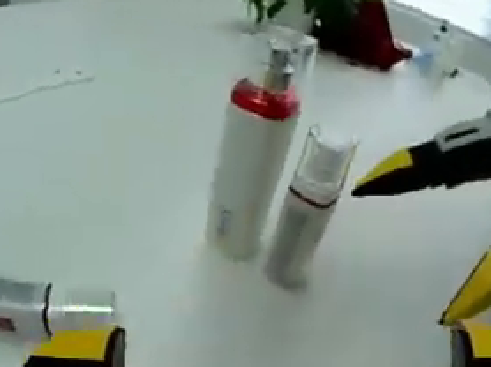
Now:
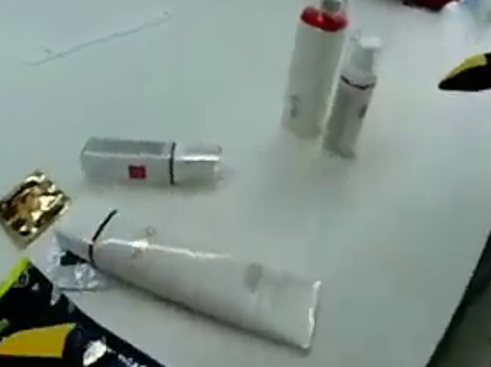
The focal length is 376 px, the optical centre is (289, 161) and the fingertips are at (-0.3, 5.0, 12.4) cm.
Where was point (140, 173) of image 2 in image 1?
[7, 325]
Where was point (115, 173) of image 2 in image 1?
out of view
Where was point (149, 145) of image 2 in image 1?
[17, 287]
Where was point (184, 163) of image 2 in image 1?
[64, 314]
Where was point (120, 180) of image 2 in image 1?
out of view
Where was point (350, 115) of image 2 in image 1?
[302, 238]
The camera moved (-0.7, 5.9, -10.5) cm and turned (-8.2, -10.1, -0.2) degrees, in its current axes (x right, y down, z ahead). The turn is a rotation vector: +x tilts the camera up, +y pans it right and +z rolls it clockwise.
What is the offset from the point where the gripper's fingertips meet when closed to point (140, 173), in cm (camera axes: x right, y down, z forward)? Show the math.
Same point in image 1: (7, 325)
Lens distortion: too large to triangulate
Depth by eye ≈ 29.9 cm
Right of the camera ≈ -12.5 cm
Down from the camera ≈ 1.1 cm
From the fingertips = (right, down, depth) − fingertips = (-12.5, 1.1, 29.9) − (-0.3, 5.0, 12.4) = (-12.2, -3.9, 17.5) cm
Between the fingers? no
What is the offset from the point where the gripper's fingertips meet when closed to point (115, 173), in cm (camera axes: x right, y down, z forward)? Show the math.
Same point in image 1: out of view, so can't triangulate
Depth by eye ≈ 29.5 cm
Right of the camera ≈ -14.7 cm
Down from the camera ≈ 1.1 cm
From the fingertips = (right, down, depth) − fingertips = (-14.7, 1.1, 29.5) − (-0.3, 5.0, 12.4) = (-14.4, -3.9, 17.1) cm
Between the fingers? no
